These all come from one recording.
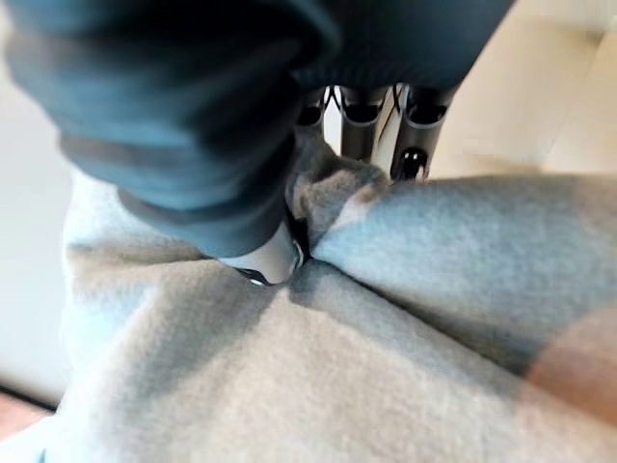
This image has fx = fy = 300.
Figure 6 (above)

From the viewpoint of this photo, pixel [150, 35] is 39 mm away.
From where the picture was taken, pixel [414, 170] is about 131 mm away.
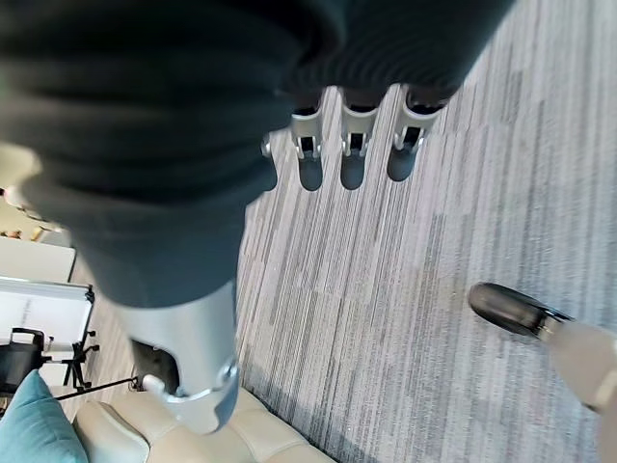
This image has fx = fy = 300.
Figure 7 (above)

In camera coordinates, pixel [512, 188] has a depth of 581 mm.
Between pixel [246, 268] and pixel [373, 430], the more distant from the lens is pixel [246, 268].
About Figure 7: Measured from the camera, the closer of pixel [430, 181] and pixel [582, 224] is pixel [582, 224].
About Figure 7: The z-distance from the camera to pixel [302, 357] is 868 mm.
